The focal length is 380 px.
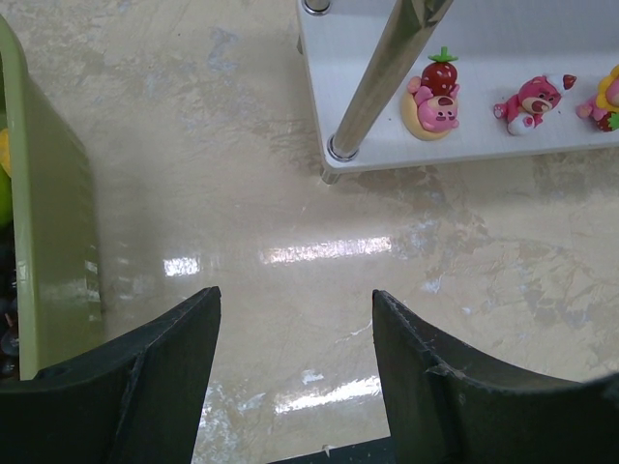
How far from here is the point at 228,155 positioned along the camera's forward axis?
40.3cm

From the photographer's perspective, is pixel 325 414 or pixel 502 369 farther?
pixel 325 414

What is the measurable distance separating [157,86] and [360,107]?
253mm

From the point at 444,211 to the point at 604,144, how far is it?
0.186m

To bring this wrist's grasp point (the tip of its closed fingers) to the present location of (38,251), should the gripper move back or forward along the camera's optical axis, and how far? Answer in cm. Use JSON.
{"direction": "forward", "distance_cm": 5.8}

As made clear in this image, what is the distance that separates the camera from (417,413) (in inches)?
3.35

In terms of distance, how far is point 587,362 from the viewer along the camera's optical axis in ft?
1.382

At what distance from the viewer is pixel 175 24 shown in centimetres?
42.4

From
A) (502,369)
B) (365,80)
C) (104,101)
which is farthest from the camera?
(104,101)

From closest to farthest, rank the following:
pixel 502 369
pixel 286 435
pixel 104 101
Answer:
pixel 502 369
pixel 286 435
pixel 104 101

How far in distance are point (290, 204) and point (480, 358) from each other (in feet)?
1.095

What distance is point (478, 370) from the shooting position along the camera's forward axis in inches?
2.80

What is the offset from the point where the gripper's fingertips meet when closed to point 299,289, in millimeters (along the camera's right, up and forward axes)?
(-8, -31, 238)

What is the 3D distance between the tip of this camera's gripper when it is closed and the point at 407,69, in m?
0.163

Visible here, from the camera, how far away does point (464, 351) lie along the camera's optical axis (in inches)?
3.36

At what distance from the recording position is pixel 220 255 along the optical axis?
14.97 inches

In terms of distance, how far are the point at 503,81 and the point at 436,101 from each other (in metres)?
0.120

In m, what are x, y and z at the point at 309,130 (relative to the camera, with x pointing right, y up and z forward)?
(-0.007, 0.117, 0.424)

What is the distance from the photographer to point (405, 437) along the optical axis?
9.6cm

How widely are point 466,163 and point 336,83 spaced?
19.0 cm

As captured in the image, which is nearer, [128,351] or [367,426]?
[128,351]

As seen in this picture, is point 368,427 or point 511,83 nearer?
point 368,427

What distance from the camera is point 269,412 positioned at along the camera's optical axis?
35.8 centimetres

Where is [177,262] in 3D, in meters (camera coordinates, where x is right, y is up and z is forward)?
(-0.137, -0.027, 0.372)

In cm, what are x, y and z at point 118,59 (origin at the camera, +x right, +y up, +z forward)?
(-21.4, 19.1, 40.5)

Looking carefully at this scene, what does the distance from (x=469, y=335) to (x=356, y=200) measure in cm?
19.1

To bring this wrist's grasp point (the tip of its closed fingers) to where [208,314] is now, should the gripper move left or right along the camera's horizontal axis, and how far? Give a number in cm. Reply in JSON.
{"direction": "left", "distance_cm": 2.9}
